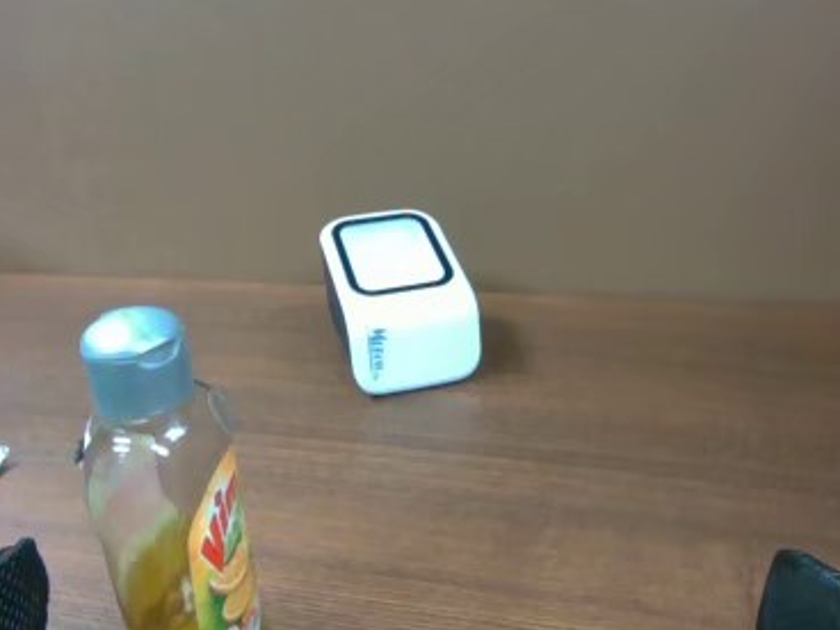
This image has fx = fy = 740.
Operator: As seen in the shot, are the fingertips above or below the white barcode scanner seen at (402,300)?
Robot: below
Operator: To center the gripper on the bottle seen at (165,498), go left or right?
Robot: left
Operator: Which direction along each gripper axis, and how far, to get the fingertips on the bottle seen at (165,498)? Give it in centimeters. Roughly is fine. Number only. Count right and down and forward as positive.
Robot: -7, 8, 11
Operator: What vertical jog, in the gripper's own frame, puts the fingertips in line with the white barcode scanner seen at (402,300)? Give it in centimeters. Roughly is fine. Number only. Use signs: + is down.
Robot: 12
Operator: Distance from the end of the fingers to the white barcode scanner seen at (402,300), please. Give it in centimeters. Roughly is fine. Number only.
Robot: 39
